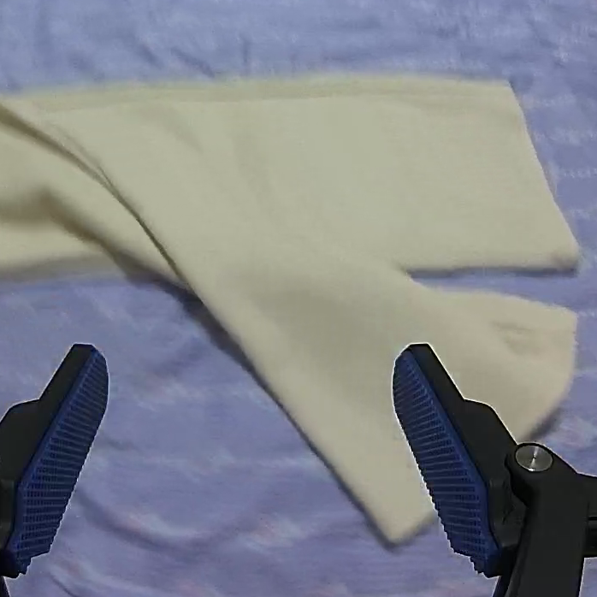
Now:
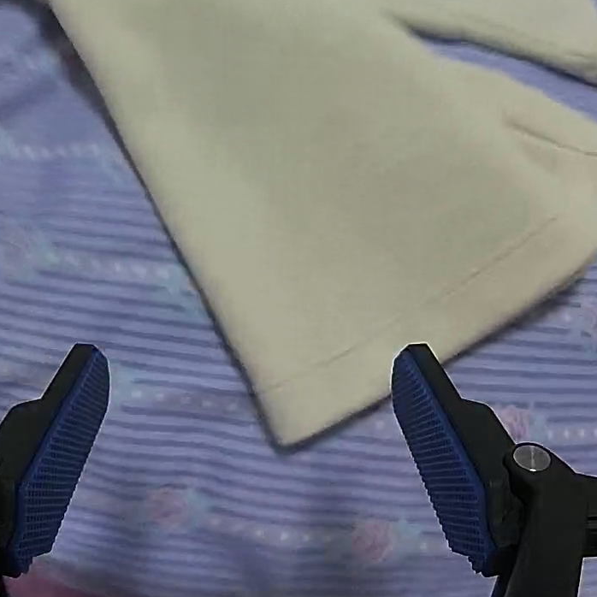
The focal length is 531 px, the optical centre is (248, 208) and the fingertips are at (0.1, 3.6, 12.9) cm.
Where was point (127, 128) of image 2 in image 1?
[267, 375]
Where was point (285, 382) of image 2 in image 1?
[388, 511]
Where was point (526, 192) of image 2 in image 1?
[510, 374]
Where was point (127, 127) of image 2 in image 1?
[266, 374]
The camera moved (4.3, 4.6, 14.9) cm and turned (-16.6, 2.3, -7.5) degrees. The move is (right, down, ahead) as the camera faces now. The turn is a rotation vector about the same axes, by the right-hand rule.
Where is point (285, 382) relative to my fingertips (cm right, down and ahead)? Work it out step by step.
In image 1: (388, 511)
Lens distortion: too large to triangulate
Estimated depth ≈ 19.6 cm
Right of the camera ≈ 1.4 cm
Down from the camera ≈ 6.7 cm
From the fingertips = (right, down, depth) - fingertips = (1.4, 6.7, 19.6) - (0.1, 3.6, 12.9) = (1.3, 3.1, 6.7) cm
Between the fingers? no
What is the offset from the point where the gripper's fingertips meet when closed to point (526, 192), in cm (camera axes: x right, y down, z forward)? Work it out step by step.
In image 1: (510, 374)
Lens distortion: too large to triangulate
Estimated depth ≈ 21.5 cm
Right of the camera ≈ 12.5 cm
Down from the camera ≈ -0.7 cm
From the fingertips = (right, down, depth) - fingertips = (12.5, -0.7, 21.5) - (0.1, 3.6, 12.9) = (12.4, -4.3, 8.6) cm
Between the fingers? no
